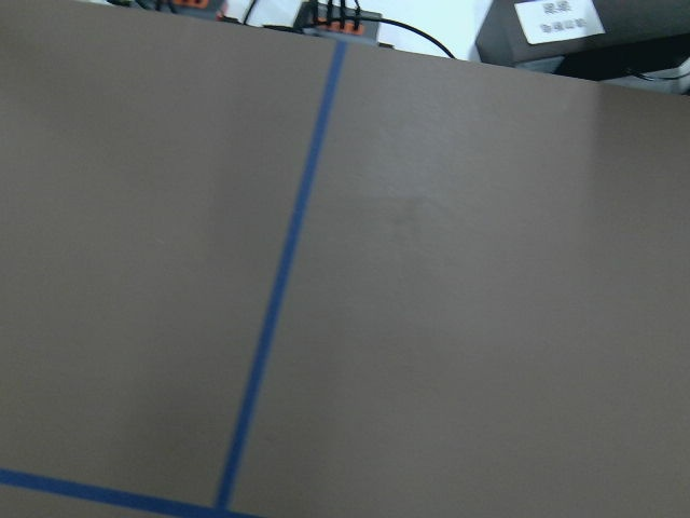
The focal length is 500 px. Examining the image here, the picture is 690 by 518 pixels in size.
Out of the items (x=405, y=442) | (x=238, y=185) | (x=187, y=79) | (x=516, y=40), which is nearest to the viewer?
(x=405, y=442)

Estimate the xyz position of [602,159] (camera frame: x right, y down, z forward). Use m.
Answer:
(0.226, -0.086, 0.437)

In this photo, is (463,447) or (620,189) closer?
(463,447)

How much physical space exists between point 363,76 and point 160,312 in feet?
0.90

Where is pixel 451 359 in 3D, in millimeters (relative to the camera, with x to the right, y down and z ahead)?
(79, 77, 373)

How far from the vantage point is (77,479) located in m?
0.33

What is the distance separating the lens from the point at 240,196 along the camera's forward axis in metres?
0.41

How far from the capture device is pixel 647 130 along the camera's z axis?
17.61 inches

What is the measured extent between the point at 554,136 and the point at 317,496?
35.5 cm

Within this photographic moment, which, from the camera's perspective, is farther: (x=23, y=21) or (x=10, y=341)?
(x=23, y=21)

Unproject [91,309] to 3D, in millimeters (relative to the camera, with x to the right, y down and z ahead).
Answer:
(-191, 39, 374)

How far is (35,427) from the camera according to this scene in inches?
13.53

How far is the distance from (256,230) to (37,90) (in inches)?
9.51

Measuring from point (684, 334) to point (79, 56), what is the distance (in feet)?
1.87

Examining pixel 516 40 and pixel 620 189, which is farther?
pixel 516 40

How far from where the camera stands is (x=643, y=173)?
435 mm

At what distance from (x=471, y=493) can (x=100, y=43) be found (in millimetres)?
492

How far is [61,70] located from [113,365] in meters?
0.28

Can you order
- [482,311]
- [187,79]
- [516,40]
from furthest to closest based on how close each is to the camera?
[516,40]
[187,79]
[482,311]

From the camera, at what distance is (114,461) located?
13.35 inches

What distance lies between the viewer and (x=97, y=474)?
1.101ft

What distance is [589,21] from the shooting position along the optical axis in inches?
20.00

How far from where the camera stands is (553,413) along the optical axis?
363 mm
